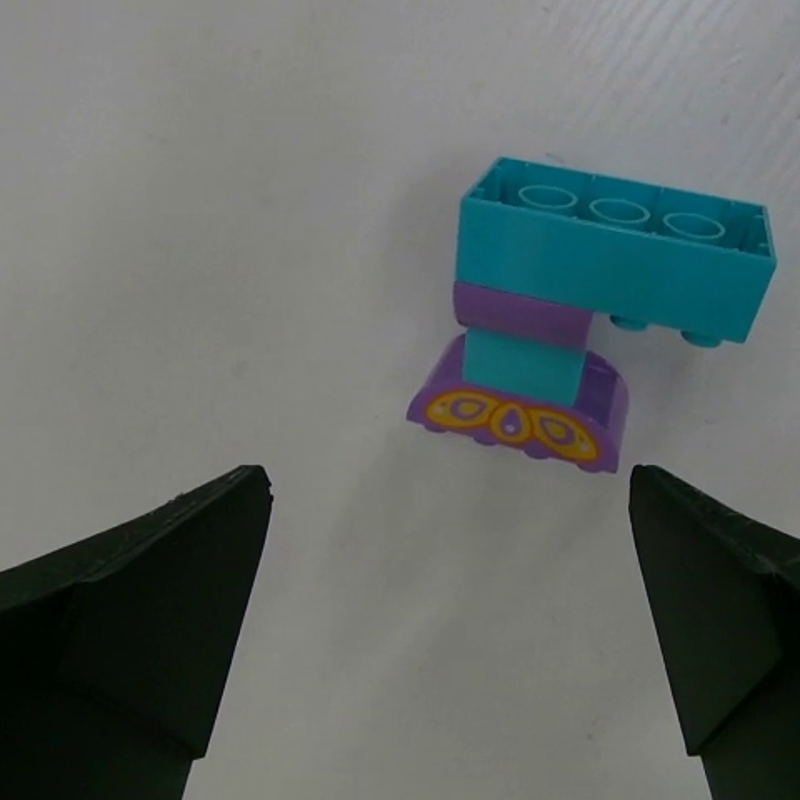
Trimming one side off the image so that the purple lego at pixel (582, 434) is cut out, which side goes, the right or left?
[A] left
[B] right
B
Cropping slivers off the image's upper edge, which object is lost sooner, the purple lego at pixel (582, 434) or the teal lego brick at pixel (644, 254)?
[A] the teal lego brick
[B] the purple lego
A
